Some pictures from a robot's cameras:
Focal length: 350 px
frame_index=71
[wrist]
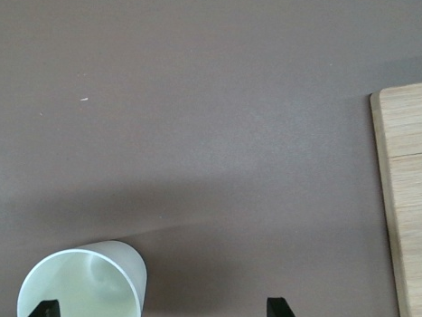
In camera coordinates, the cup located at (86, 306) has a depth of 25.3 centimetres.
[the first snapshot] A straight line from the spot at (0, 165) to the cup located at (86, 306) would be 13.7 centimetres long.
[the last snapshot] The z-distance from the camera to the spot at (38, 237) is 27.8 centimetres.
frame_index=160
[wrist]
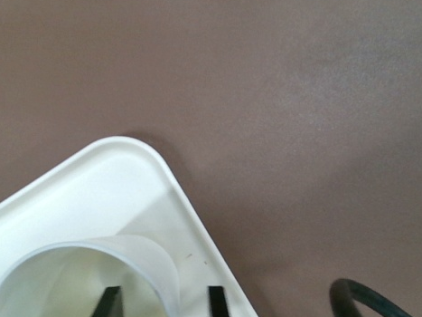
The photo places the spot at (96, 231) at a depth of 20.7 centimetres.
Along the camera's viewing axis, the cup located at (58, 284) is 17.4 centimetres out.
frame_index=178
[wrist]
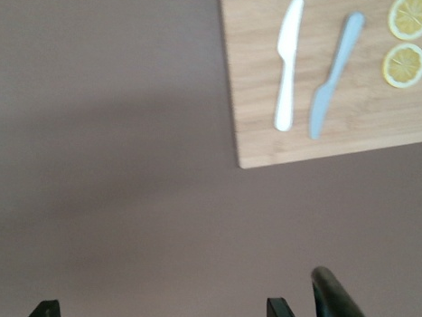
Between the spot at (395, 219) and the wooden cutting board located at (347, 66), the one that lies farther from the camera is the spot at (395, 219).
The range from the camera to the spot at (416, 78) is 51.5 centimetres.
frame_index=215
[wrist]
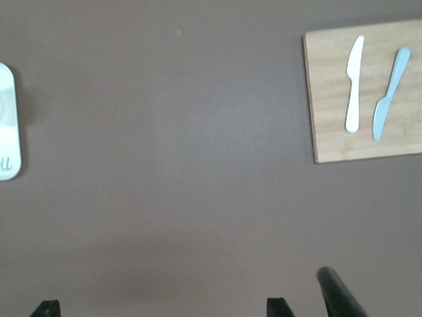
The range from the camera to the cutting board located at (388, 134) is 66.0 centimetres.
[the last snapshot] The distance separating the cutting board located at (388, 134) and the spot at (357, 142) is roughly 5.8 centimetres.
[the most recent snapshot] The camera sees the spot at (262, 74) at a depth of 66.6 centimetres.
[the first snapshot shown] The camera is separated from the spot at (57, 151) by 28.2 centimetres.
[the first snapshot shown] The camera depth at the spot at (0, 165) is 28.1 centimetres.
